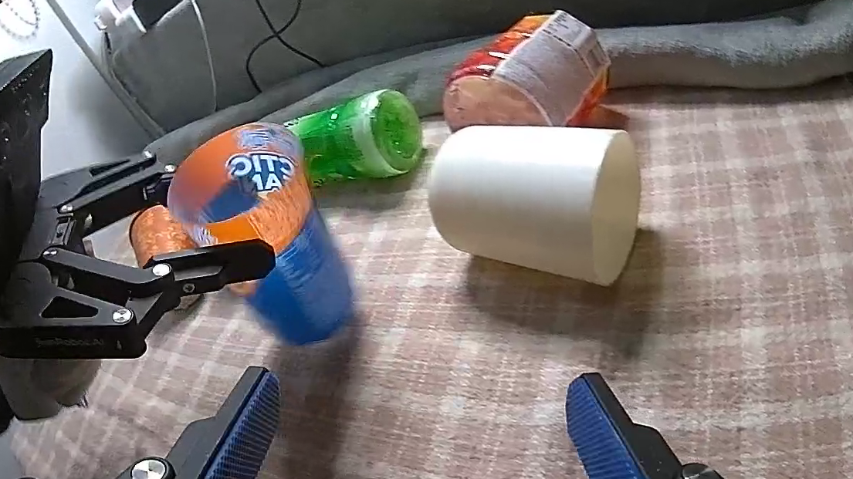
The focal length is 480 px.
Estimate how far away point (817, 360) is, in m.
0.148
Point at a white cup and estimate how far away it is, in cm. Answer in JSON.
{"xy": [533, 197], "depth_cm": 20.2}
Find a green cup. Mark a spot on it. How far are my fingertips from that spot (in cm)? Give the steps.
Where the fingertips would meet: at (422, 384), depth ≈ 12.9 cm
Green cup: at (361, 136), depth ≈ 32.8 cm
Forward = object depth - fingertip depth = 32.8 - 12.9 = 19.9 cm
Right of the fingertips ≈ -4.1 cm
Down from the fingertips ≈ -11.9 cm
Straight-line distance = sqrt(forward^2 + right^2 + down^2) = sqrt(19.9^2 + (-4.1)^2 + (-11.9)^2) = 23.5 cm
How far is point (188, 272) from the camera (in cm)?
17.7
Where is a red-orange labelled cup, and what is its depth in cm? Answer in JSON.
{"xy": [524, 74], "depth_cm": 24.6}
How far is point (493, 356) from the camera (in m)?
0.229
